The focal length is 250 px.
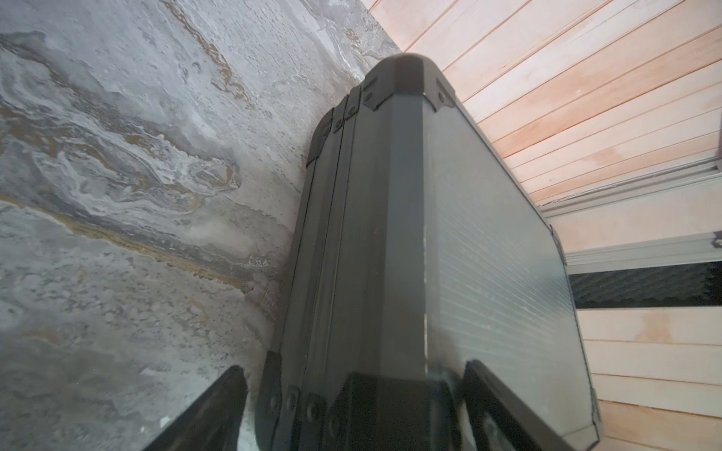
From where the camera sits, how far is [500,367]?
127mm

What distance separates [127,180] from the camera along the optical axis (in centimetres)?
12.2

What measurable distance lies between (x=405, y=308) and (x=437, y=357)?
19 millimetres

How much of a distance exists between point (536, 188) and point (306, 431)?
2.529 ft

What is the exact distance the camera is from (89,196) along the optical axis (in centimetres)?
11.2

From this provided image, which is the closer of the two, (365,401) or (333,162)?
(365,401)

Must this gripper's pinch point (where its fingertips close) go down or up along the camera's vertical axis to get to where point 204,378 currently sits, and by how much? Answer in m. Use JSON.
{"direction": "down", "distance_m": 0.018}

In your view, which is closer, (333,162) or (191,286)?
(191,286)

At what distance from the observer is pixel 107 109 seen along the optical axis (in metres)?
0.123

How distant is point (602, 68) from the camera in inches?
15.61

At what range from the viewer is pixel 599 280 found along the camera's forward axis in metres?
0.396

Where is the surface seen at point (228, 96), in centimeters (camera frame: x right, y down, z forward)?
(-8.3, -8.3, 16.6)

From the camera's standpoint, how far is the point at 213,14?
0.172 metres

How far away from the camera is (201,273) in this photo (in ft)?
0.439

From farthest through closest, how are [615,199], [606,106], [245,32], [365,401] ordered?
[615,199] → [606,106] → [245,32] → [365,401]

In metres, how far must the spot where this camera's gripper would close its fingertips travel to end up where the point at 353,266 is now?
0.039

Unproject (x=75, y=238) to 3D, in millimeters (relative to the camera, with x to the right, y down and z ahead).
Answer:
(-117, 3, 106)

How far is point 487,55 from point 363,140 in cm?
37.8

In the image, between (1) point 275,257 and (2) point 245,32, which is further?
(2) point 245,32

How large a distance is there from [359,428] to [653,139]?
77.0cm

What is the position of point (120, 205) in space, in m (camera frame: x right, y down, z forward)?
(-0.110, -0.012, 0.118)

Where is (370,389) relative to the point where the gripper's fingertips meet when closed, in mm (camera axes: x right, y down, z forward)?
(5, -1, -12)

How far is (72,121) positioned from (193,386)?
12.6 cm

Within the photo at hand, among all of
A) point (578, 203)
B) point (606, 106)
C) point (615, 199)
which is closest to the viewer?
point (606, 106)

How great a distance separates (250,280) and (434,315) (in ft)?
0.351

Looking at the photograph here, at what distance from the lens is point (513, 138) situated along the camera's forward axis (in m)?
0.522

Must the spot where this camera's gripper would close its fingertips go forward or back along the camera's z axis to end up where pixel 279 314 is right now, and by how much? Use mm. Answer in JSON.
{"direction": "forward", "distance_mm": 50}
